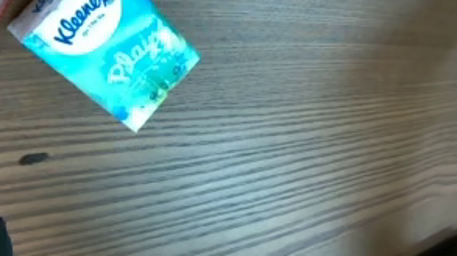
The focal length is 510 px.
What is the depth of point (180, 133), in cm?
30.0
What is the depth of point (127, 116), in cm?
23.6
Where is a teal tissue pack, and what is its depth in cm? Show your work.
Position in the image: (92, 27)
Opposite edges: (69, 81), (150, 0)
Size in the image = sqrt((150 - 69)**2 + (81 - 0)**2) = 115 px
True size ~ 4.9 cm
Depth = focal length * true size / size in the image = 510 * 4.9 / 115 = 21.7 cm
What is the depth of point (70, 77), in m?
0.214
